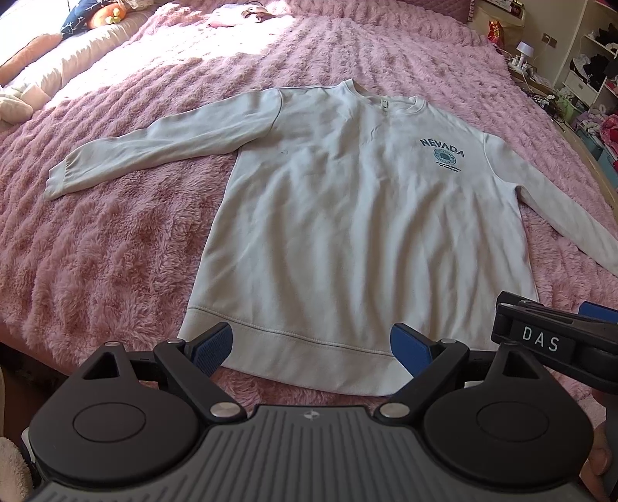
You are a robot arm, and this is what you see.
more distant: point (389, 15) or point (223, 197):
Point (389, 15)
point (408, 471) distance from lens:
0.041 m
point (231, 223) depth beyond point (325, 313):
0.054 m
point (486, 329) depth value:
0.303 m
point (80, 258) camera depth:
0.308 m
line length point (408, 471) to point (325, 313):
0.260 m
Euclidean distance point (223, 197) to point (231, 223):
0.058 m
